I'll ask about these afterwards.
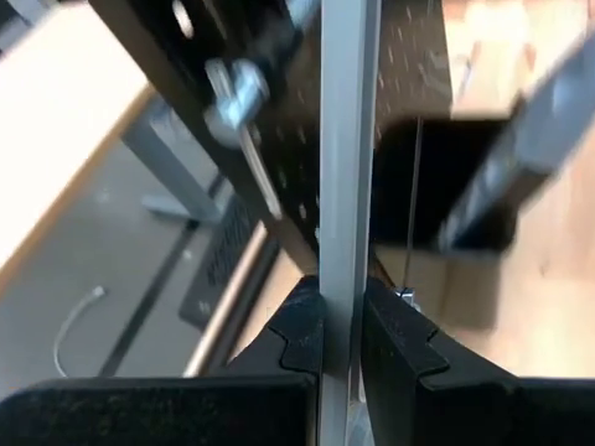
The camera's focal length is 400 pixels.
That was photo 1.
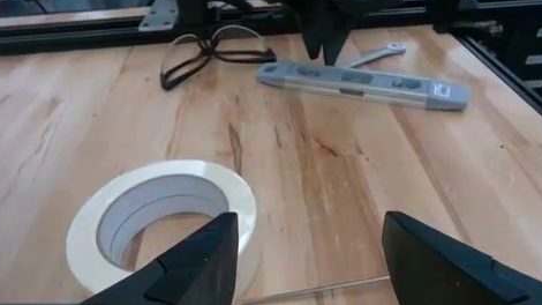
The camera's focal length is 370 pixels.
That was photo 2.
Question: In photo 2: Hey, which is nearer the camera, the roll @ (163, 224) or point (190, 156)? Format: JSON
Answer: {"answer": "roll @ (163, 224)"}

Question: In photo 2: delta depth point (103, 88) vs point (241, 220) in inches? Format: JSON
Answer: {"answer_in": 9.1}

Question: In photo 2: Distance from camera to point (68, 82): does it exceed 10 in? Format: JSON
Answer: {"answer": true}

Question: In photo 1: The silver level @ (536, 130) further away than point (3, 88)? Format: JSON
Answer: {"answer": false}

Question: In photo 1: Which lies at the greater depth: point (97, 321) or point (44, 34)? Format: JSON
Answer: {"answer": "point (97, 321)"}

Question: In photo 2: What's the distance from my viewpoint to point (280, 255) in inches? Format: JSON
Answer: {"answer_in": 9.7}

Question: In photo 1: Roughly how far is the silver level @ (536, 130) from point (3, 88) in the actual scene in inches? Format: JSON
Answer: {"answer_in": 51.8}

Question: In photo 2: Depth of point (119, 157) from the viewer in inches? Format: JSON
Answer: {"answer_in": 13.5}

